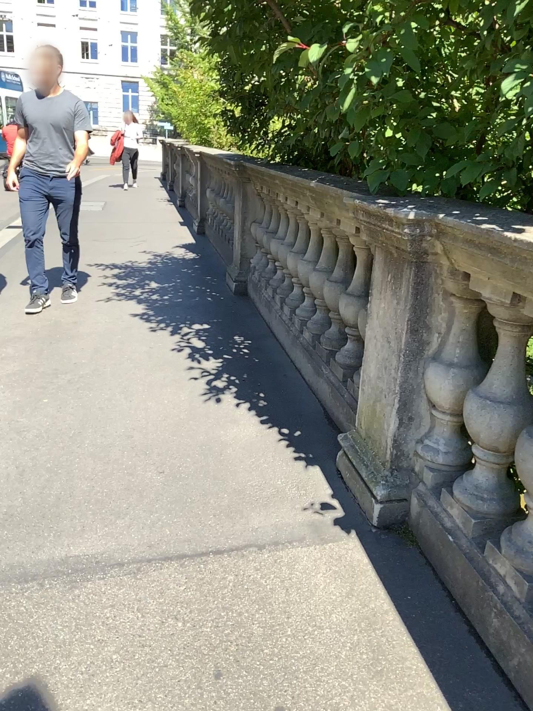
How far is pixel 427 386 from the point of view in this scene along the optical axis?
1.93 meters

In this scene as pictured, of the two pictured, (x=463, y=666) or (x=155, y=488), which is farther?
(x=155, y=488)

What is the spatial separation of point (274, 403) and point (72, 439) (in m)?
0.97

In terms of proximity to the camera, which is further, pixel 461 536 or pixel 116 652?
pixel 461 536

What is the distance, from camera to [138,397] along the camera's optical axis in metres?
2.98

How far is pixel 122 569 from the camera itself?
182cm

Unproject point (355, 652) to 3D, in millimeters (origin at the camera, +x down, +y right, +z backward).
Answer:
(777, 228, -1540)

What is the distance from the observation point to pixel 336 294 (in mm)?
2910

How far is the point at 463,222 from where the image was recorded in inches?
60.4

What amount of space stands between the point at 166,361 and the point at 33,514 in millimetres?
1486

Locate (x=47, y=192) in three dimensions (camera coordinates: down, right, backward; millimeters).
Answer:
(-1135, -1547, -4160)

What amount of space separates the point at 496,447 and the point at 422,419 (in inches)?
13.3

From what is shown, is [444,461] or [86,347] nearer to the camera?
[444,461]

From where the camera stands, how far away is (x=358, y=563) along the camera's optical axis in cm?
185

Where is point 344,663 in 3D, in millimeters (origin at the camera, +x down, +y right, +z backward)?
(788, 195, -1506)

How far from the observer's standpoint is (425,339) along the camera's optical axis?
6.17 ft

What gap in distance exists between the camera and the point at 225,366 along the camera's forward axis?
3395 mm

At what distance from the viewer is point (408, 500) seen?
195 centimetres

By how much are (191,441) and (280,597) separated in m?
0.98

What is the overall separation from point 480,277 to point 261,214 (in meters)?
3.04

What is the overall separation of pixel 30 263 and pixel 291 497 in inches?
119

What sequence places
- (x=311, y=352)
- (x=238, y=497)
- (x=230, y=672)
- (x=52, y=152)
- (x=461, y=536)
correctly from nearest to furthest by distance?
(x=230, y=672) → (x=461, y=536) → (x=238, y=497) → (x=311, y=352) → (x=52, y=152)

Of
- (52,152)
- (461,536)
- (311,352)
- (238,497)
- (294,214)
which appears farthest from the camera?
(52,152)
